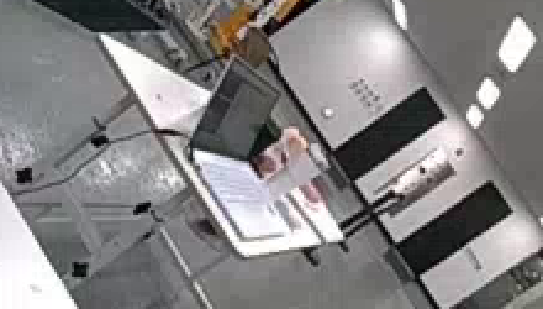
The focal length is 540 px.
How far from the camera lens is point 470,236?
28.424 ft

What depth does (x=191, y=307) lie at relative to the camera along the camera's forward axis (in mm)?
2315

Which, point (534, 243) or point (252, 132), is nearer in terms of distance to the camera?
point (252, 132)

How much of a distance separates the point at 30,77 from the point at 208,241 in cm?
140.2

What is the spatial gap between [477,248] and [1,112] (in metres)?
8.148

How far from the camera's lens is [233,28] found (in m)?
6.653

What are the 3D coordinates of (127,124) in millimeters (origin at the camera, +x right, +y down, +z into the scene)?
(-754, -155, 3064)

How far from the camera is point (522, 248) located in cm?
864.1

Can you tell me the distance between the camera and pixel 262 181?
5.356 ft

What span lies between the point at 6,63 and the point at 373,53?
639.4 centimetres

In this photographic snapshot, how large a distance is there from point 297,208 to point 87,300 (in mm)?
733

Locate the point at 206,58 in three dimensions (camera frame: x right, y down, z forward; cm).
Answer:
(-63.5, -97.8, 572.3)

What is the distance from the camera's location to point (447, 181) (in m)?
8.506

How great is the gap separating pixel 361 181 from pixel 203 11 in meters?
4.066

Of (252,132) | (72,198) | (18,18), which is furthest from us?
(18,18)

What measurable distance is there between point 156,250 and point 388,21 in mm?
6584

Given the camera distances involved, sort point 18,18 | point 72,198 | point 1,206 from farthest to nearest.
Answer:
point 18,18 > point 72,198 > point 1,206

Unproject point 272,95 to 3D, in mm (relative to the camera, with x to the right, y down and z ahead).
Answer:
(10, -163, 1515)

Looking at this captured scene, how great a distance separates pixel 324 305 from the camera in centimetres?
416.1

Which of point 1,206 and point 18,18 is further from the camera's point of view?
point 18,18

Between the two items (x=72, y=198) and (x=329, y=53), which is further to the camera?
(x=329, y=53)

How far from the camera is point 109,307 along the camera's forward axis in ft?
6.192

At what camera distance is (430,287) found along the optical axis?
8.916m
